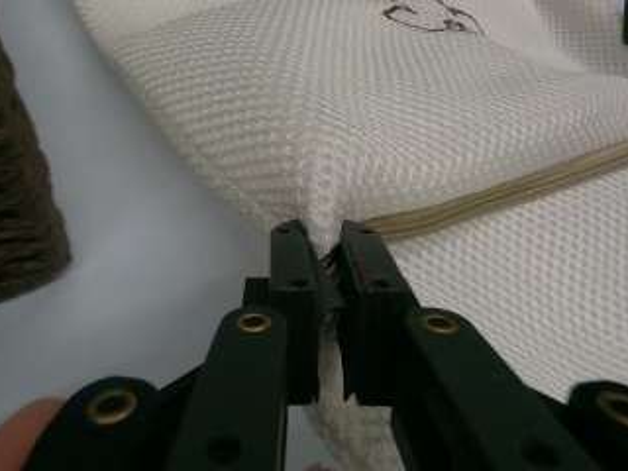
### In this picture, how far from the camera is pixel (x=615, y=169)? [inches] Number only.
7.8

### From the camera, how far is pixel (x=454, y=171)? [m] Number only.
0.148

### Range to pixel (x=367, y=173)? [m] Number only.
0.127

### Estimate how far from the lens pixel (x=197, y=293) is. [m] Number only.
0.145

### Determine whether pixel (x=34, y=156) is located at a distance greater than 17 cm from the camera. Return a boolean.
false

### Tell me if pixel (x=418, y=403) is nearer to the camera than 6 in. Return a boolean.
true

